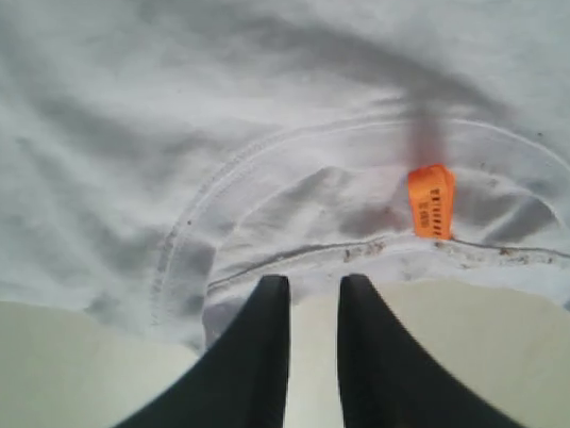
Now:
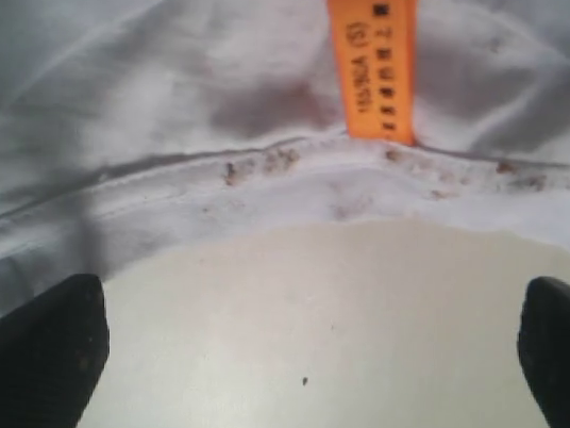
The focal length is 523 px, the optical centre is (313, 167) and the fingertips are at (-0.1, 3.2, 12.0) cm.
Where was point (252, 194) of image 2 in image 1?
[357, 266]
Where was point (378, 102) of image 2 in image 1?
[432, 224]
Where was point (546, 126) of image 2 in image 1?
[526, 227]
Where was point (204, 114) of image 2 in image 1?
[335, 225]
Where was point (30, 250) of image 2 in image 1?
[236, 298]
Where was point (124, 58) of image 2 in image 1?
[297, 199]
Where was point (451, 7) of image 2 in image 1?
[467, 172]
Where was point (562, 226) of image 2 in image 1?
[542, 284]
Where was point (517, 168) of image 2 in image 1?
[511, 252]
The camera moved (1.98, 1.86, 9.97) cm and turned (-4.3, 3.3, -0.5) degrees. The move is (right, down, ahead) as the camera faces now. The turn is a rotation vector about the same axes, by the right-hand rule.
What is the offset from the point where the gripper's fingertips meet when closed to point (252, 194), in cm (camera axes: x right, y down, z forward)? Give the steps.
Match in image 1: (357, 266)
Lens distortion: small
Without the rotation = (357, 266) rotated by (4.3, -3.3, 0.5) degrees = (326, 226)
Disparity in x = 326 - 252 = 74 px
Pixels from centre = 326 - 313 = 13 px
Depth = (focal length * move right - pixels from centre * move ahead) / disparity = (523 * 1.98 - 13 * 9.97) / 74 = (1035.54 - 129.61) / 74 = 905.93 / 74 = 12.2 cm
Right of the camera = (x - centre x) * depth / focal length = (252 - 313) * 12.2 / 523 = -1.4 cm
Down from the camera = (y - centre y) * depth / focal length = (194 - 167) * 12.2 / 523 = 0.6 cm
From the fingertips = (right, down, depth) - fingertips = (-1.4, 0.6, 12.2) - (-0.1, 3.2, 12.0) = (-1.3, -2.6, 0.2) cm
Between the fingers? no
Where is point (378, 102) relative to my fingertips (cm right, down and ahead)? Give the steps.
Match in image 1: (432, 224)
Lens distortion: small
Without the rotation = (432, 224) rotated by (4.3, -3.3, 0.5) degrees = (400, 185)
Disparity in y = 185 - 102 = 83 px
Pixels from centre = 185 - 167 = 18 px
Depth = (focal length * move down - pixels from centre * move ahead) / disparity = (523 * 1.86 - 18 * 9.97) / 83 = (972.78 - 179.46) / 83 = 793.32 / 83 = 9.6 cm
Right of the camera = (x - centre x) * depth / focal length = (378 - 313) * 9.6 / 523 = 1.2 cm
Down from the camera = (y - centre y) * depth / focal length = (102 - 167) * 9.6 / 523 = -1.2 cm
From the fingertips = (right, down, depth) - fingertips = (1.2, -1.2, 9.6) - (-0.1, 3.2, 12.0) = (1.3, -4.4, -2.4) cm
Between the fingers? no
